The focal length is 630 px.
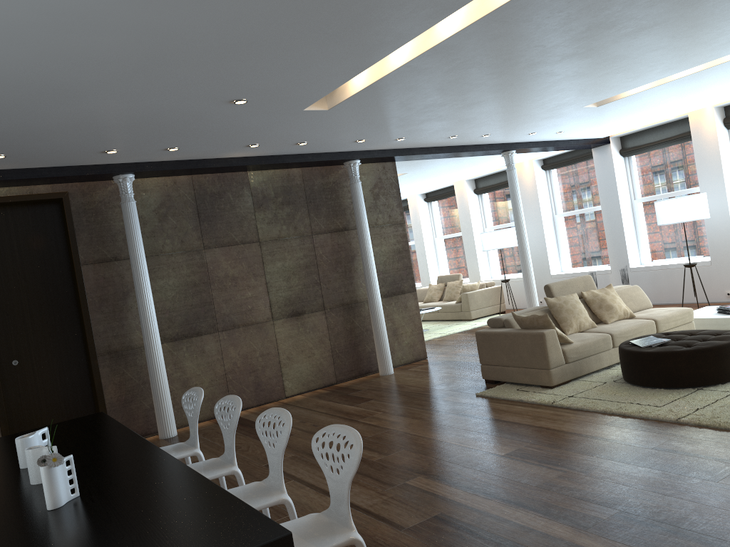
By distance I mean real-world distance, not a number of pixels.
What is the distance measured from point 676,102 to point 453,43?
5469mm

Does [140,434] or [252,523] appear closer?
[252,523]

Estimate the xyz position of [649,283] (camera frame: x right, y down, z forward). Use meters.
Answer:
(4.90, 0.17, 10.88)

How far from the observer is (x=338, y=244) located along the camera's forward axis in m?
8.54

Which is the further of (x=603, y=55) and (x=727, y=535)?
(x=603, y=55)

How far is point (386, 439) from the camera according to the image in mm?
5448

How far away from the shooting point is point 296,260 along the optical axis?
8.19 meters

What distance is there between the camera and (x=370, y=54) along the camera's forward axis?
177 inches

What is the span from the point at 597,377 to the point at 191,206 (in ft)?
16.1

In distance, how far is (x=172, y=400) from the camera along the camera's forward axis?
722cm

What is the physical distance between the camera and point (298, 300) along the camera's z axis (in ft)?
26.8

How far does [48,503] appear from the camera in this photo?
105 inches

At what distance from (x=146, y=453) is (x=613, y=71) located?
17.9 feet

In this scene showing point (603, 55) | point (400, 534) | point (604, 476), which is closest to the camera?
point (400, 534)

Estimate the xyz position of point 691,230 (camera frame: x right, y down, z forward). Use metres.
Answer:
(5.41, -0.71, 10.48)

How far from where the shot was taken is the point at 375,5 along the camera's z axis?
3.64 m

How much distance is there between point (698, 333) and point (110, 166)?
6.12m

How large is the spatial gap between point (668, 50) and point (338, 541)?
5.29 m

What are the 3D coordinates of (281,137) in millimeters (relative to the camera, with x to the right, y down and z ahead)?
(-887, -1450, 6750)

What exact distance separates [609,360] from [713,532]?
3735 millimetres

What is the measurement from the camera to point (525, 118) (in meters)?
7.96

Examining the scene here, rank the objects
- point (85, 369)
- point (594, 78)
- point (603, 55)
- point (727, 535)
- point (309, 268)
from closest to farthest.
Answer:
point (727, 535)
point (603, 55)
point (594, 78)
point (85, 369)
point (309, 268)

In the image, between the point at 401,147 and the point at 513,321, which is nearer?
the point at 513,321
